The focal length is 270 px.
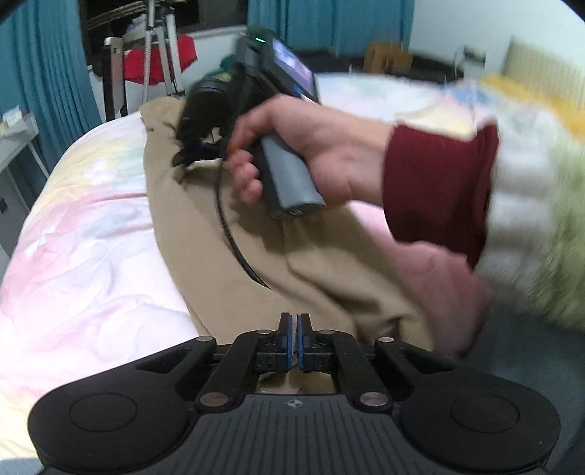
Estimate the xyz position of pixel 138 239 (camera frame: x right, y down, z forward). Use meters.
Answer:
(-0.164, -0.015, 0.254)

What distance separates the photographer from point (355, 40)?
1.492 metres

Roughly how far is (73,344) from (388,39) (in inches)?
95.48

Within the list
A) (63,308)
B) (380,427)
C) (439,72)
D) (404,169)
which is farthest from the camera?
(439,72)

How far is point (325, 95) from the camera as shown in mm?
614

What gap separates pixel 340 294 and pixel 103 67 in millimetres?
1126

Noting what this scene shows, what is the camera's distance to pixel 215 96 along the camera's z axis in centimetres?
22.8

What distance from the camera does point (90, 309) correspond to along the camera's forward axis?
19.2cm

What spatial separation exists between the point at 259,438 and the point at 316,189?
6.78 inches

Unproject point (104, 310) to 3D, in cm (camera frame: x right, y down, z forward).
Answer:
(-16.8, 5.1, 19.3)

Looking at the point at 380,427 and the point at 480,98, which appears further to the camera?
the point at 480,98

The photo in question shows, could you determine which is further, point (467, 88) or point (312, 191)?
point (467, 88)

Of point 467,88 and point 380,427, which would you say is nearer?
point 380,427

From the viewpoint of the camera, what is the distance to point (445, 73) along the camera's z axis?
4.189 feet

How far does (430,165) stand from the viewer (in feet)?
0.472

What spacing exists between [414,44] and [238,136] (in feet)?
7.590

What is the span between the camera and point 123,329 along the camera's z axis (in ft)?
0.604

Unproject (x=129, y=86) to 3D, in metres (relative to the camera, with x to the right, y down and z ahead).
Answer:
(-0.975, -0.997, 1.163)

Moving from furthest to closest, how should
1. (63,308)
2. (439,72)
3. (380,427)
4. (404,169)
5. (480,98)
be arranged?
1. (439,72)
2. (480,98)
3. (63,308)
4. (404,169)
5. (380,427)

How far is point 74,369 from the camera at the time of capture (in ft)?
0.498

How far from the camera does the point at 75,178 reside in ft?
1.149

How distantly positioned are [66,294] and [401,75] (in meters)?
1.532

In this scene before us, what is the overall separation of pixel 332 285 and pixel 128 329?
16.9cm
